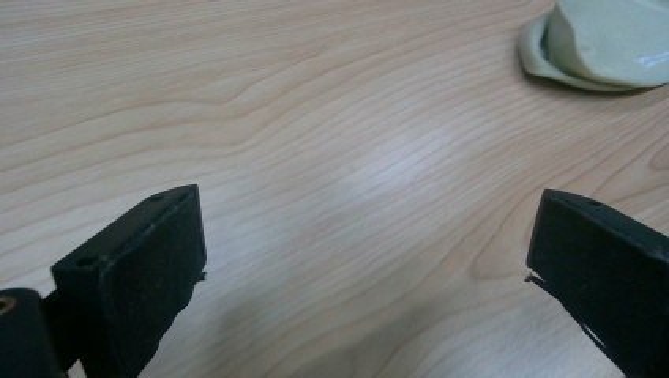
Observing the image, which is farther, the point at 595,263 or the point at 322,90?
the point at 322,90

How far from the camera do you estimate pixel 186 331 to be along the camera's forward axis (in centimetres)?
10.7

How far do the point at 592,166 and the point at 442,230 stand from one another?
0.088m

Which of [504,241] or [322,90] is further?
[322,90]

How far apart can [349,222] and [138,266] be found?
0.081 m

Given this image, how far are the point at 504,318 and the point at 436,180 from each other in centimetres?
5.9

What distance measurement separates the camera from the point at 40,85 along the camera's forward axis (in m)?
0.151

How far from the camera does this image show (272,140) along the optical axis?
149mm

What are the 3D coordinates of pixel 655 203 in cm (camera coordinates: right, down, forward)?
(14.4, 0.7, 15.3)

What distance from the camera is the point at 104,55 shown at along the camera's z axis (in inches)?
6.48

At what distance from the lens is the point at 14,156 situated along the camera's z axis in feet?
0.433

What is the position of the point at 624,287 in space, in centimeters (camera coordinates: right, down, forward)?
(5.7, 1.9, 6.7)

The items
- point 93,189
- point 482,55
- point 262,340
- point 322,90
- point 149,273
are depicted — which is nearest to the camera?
point 149,273

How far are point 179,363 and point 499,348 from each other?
10.3cm

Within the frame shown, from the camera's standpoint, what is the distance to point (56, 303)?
0.056 metres

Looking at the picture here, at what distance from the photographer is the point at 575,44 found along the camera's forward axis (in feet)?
0.614

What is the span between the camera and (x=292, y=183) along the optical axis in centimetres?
13.9

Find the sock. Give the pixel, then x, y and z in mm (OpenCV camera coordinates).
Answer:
(605,48), at (161, -84, 202)
